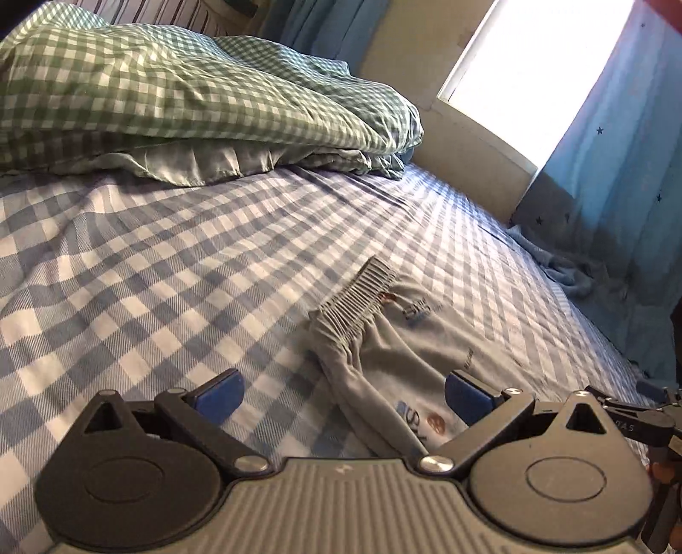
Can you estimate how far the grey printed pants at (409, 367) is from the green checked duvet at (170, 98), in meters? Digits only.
0.320
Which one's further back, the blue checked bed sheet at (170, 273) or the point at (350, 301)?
point at (350, 301)
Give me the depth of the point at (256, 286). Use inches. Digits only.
8.7
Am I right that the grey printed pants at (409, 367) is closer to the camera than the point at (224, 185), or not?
yes
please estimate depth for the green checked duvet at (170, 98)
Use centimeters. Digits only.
22.9
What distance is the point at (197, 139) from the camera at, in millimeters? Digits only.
292
